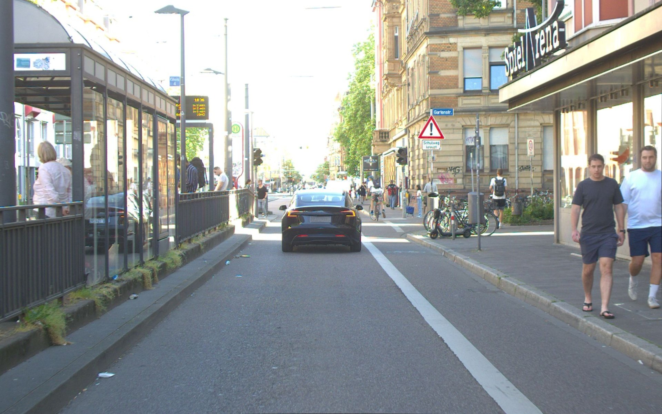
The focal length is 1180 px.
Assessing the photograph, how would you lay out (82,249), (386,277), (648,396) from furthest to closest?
(386,277) → (82,249) → (648,396)

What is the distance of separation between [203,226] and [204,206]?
0.40 metres

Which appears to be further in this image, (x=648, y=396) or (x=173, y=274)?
(x=173, y=274)

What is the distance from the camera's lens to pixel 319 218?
25914 millimetres

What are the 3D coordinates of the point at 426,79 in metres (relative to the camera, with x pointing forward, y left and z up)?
(61.84, -5.11, 6.43)

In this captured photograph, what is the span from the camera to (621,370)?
398 inches

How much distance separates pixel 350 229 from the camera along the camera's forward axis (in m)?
26.3

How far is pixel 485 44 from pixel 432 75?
4.22 m

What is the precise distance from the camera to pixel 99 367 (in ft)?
29.9

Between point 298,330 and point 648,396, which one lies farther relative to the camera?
point 298,330

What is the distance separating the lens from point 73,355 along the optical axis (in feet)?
31.3

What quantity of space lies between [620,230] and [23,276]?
669 centimetres

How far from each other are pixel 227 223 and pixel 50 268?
18231mm

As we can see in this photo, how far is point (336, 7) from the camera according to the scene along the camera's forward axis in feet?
158

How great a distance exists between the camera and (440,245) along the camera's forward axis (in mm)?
29666

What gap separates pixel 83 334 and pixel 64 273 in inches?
22.7

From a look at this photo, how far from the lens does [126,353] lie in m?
10.3

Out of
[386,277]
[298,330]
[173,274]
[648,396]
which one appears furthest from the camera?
[386,277]

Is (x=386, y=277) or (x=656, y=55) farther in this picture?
(x=386, y=277)

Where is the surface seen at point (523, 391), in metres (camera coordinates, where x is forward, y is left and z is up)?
(8.96, -1.48, -1.42)

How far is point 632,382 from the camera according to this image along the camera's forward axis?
9445mm

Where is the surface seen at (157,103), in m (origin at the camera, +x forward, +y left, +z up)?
(16.76, 2.43, 1.40)

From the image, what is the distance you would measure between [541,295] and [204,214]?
9126mm
